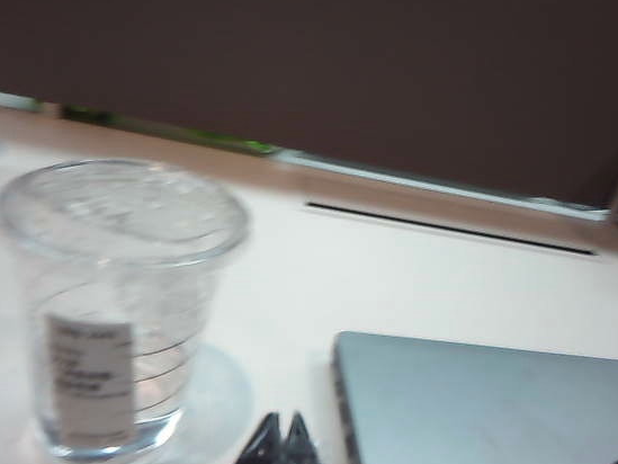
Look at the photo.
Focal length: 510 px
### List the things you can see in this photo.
clear plastic cup, flat grey laptop-like object, white table, dark panel, gripper tips

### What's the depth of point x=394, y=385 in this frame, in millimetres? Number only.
295

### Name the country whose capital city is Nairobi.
Kenya

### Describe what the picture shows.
A clear plastic cup with a printed label stands on a white tabletop beside a flat grey object that looks like a closed laptop, with a dark panel behind them and dark gripper tips at the bottom edge.

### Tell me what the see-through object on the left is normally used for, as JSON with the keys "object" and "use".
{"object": "clear plastic cup", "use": "holding drinks"}

